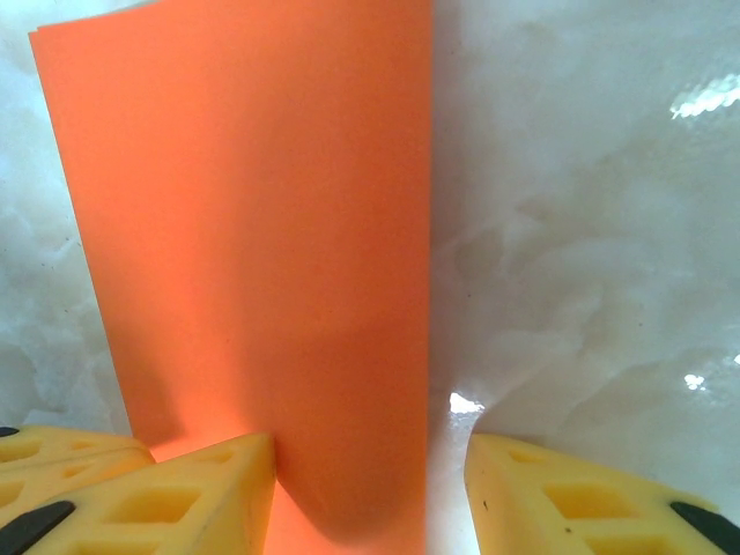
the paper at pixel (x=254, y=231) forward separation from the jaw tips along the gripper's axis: 1.6cm.
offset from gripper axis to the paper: Left 2.3cm, up 4.3cm.
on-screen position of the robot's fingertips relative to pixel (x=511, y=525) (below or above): Above.
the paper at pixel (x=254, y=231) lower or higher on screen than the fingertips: Higher.
